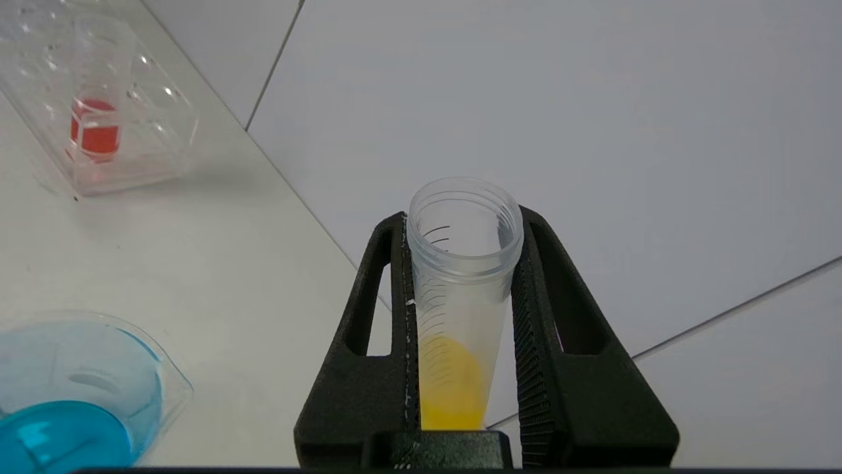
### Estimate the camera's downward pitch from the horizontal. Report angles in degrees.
36

